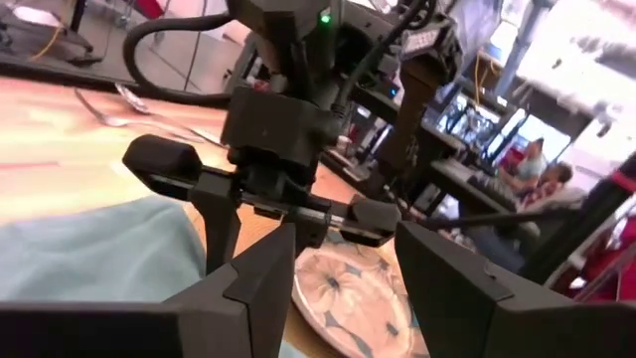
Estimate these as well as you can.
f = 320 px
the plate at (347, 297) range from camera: 385 mm
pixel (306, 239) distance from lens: 216 mm
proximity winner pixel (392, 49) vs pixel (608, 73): Pixel (392, 49)
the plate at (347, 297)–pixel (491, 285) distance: 341 mm
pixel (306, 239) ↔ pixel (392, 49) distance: 174 mm
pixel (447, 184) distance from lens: 972 mm
